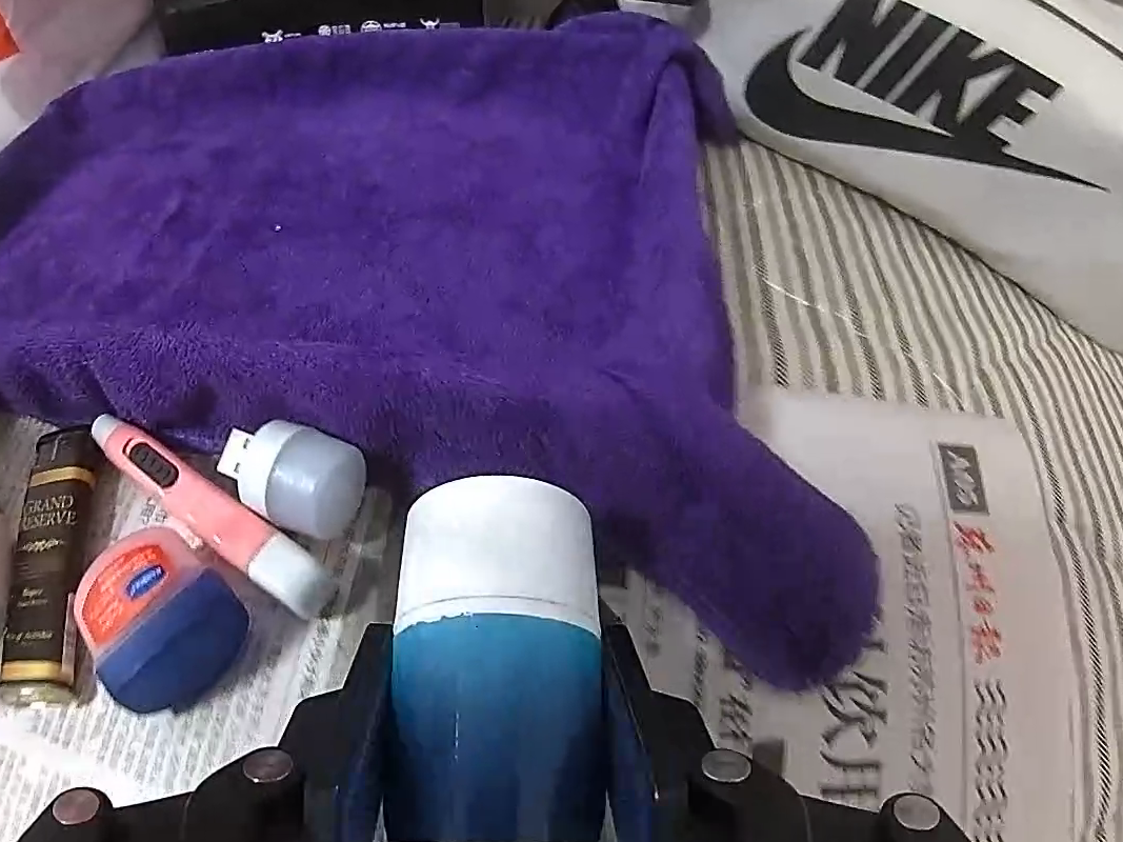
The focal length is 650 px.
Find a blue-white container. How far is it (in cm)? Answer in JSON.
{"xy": [497, 705], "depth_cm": 9.1}
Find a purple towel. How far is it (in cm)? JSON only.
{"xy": [433, 248], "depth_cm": 19.6}
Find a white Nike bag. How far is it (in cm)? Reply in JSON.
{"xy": [936, 16], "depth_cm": 13.9}
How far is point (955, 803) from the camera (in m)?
0.100
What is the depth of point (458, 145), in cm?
23.3
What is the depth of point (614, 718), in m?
0.095
